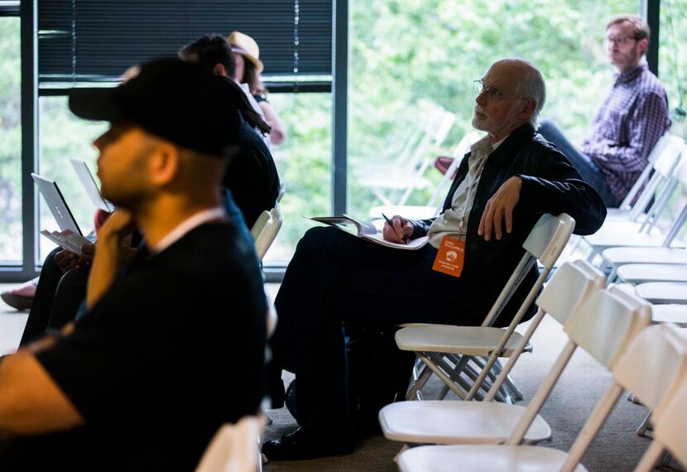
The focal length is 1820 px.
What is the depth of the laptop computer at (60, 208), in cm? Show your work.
Edge pixels: (32, 173), (82, 235)
Physical size ≈ 30.2 cm
Size in pixels = √((82 − 32)² + (235 − 173)²) = 80 px
Distance from the camera = focal length × physical size ÷ size in pixels = 1820 × 30.2 ÷ 80 = 687.0 cm
